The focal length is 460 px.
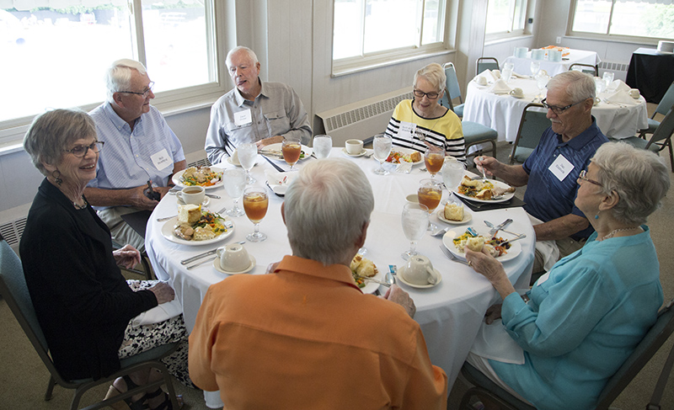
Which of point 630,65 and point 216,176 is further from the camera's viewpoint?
point 630,65

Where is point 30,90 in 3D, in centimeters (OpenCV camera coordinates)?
(-202, -76, 307)

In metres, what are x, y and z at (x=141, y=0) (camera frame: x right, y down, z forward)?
(-1.46, -1.53, 3.46)

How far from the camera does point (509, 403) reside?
61.8 inches

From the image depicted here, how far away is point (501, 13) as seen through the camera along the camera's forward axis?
8.53 meters

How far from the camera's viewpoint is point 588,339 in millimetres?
1420

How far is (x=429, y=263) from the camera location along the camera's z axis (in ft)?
4.97

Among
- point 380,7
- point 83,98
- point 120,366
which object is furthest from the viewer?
point 380,7

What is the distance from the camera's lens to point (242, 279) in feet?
3.40

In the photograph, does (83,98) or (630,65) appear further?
(630,65)

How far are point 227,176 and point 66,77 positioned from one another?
7.11 feet

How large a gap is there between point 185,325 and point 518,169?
6.51ft

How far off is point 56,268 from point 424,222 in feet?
3.91

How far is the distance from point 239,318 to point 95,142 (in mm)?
1243

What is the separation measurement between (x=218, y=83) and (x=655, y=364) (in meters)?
3.80

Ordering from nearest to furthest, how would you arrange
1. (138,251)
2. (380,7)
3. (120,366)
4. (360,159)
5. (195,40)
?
(120,366) < (138,251) < (360,159) < (195,40) < (380,7)

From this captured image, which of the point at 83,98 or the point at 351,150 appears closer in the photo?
the point at 351,150

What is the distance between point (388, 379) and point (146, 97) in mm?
2238

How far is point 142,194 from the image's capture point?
8.24 ft

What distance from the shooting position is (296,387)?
93 centimetres

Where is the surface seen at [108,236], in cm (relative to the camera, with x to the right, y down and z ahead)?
(-91, 13, 184)

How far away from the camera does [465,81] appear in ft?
24.2

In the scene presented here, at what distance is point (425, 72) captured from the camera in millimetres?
2799
